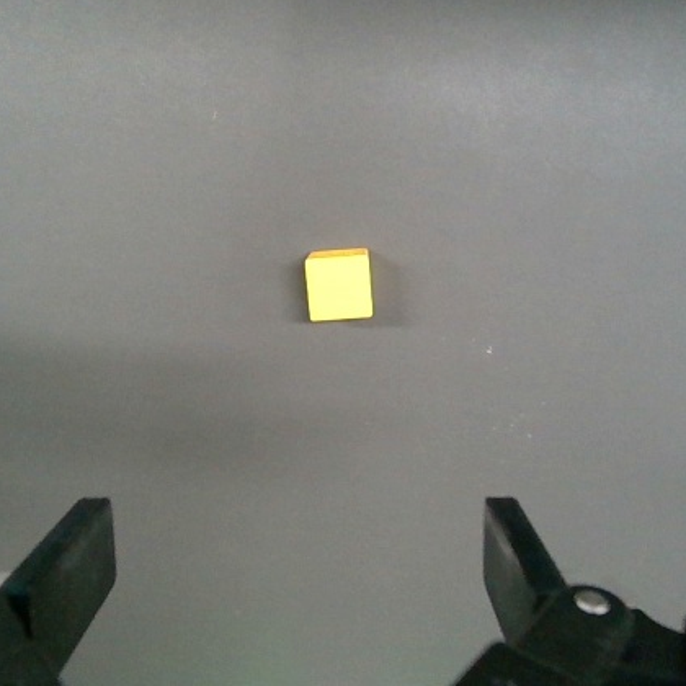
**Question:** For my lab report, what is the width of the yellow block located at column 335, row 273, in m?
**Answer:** around 0.049 m

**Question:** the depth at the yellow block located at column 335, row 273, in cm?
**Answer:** around 50.0 cm

